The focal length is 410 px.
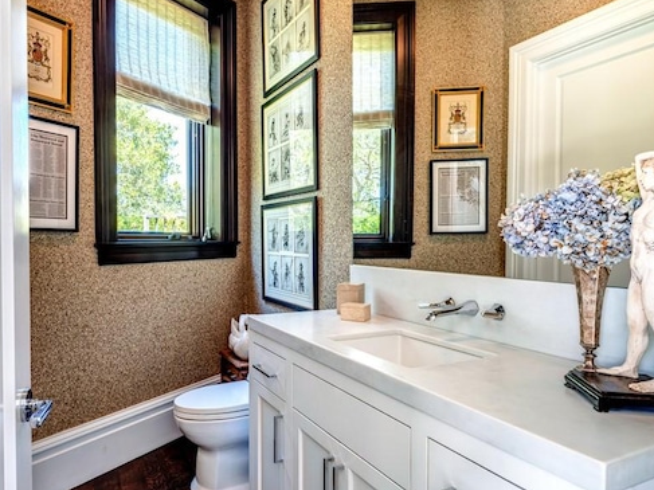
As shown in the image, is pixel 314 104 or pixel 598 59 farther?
pixel 314 104

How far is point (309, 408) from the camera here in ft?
4.15

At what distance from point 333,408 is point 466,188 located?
0.86m

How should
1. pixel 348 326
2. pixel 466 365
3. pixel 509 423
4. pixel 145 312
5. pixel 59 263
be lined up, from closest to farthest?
pixel 509 423, pixel 466 365, pixel 348 326, pixel 59 263, pixel 145 312

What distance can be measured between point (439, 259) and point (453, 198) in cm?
23

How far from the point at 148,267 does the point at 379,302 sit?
4.29 ft

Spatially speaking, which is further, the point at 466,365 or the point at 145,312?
the point at 145,312

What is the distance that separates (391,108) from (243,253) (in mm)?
1459

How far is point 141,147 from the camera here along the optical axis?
2.26 metres

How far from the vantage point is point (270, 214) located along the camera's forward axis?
249cm

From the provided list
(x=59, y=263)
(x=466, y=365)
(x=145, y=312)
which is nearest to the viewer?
(x=466, y=365)

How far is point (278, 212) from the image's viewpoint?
94.4 inches

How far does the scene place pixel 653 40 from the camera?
3.42 feet

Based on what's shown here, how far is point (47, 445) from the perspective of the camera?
175 centimetres

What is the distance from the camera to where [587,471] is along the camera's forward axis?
62 cm

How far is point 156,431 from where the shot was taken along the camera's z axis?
7.36ft

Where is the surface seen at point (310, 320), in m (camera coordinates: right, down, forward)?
(-0.07, 0.30, 1.63)

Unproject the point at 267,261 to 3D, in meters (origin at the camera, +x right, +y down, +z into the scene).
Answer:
(-0.38, 0.10, 2.53)

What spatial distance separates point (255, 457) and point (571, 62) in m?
1.71

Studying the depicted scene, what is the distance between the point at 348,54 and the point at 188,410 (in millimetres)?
1791

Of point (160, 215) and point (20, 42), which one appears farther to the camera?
point (160, 215)

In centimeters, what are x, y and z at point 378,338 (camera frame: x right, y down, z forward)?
(18, 33, 147)

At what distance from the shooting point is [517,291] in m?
1.27
